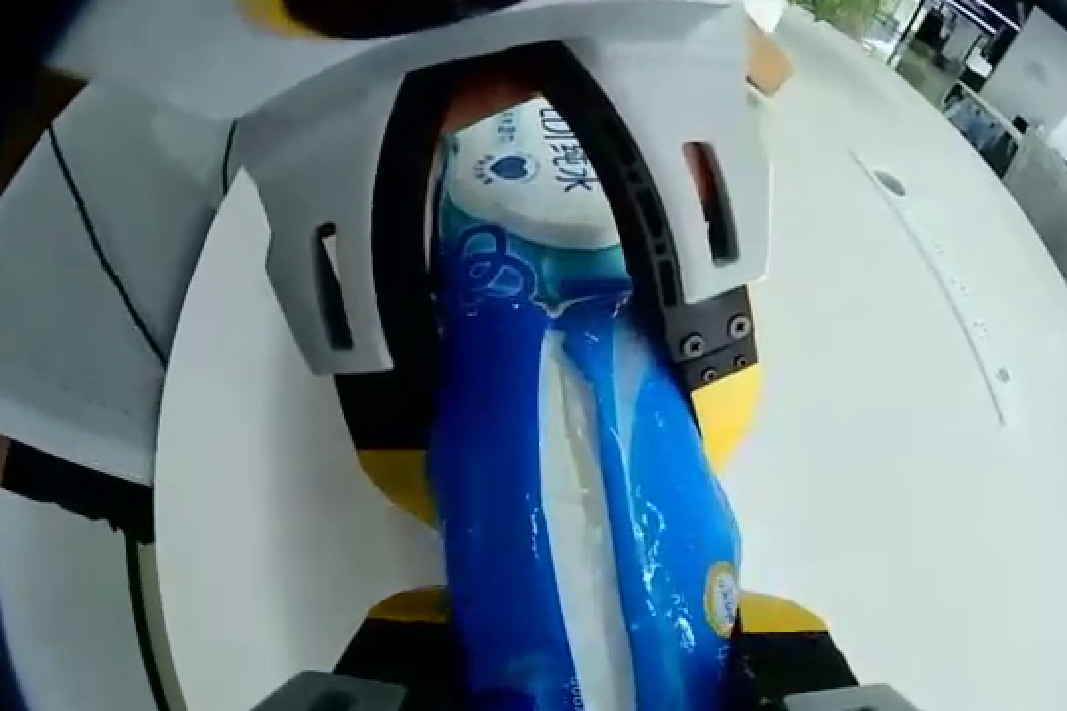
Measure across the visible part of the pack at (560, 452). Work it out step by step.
Actual span ≈ 6.3 cm
Edges: (430, 468), (701, 436)
Span in the image = √((701 − 430)² + (468 − 436)²) = 273 px
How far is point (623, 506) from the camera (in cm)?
8.1
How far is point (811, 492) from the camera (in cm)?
17.0
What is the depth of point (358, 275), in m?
0.070
